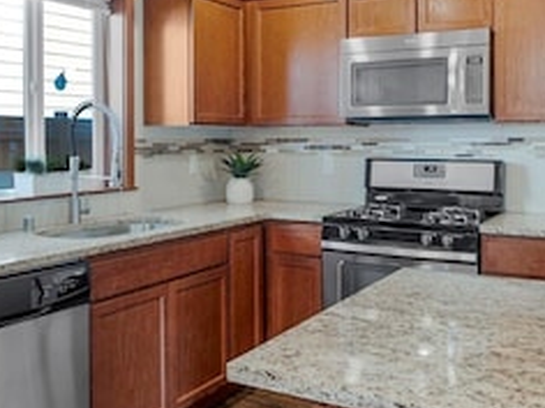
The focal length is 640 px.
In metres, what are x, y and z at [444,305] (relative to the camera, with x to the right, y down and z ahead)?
(0.40, 0.23, 1.52)

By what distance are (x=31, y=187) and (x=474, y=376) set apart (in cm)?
242

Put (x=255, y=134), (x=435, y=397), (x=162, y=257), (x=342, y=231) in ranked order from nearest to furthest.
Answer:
1. (x=435, y=397)
2. (x=162, y=257)
3. (x=342, y=231)
4. (x=255, y=134)

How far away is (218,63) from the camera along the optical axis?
3.68 metres

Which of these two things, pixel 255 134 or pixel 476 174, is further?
pixel 255 134

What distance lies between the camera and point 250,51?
12.9 feet

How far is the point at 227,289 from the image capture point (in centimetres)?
323

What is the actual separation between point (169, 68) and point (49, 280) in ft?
5.45

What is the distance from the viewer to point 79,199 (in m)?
3.13

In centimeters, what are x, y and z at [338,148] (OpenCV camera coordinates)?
(41, -36, 403)

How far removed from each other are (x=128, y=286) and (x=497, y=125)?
2221mm

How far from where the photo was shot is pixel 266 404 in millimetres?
3304

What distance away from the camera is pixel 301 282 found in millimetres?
3456

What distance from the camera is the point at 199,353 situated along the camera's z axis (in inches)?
120

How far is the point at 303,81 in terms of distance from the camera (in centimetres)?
380

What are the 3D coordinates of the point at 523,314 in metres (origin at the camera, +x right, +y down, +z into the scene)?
(0.55, 0.24, 1.43)

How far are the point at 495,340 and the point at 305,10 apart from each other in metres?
2.88

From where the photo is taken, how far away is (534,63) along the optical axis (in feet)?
10.4

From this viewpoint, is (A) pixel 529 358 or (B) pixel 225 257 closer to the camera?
(A) pixel 529 358

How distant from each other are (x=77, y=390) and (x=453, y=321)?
1528 millimetres

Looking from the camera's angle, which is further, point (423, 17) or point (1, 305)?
point (423, 17)

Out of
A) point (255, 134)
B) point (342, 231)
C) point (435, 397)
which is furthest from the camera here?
point (255, 134)

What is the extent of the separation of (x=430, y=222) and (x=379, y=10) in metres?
1.27
